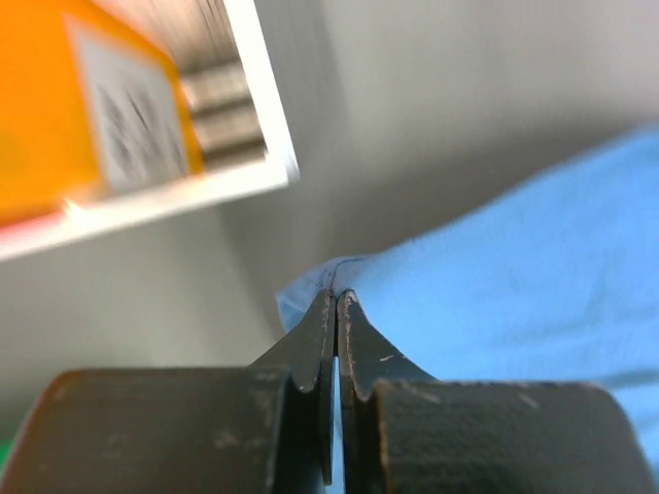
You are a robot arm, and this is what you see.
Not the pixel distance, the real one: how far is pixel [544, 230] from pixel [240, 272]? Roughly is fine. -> 0.19 m
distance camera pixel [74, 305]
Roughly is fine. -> 0.26 m
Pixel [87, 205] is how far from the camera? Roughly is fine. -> 0.16 m
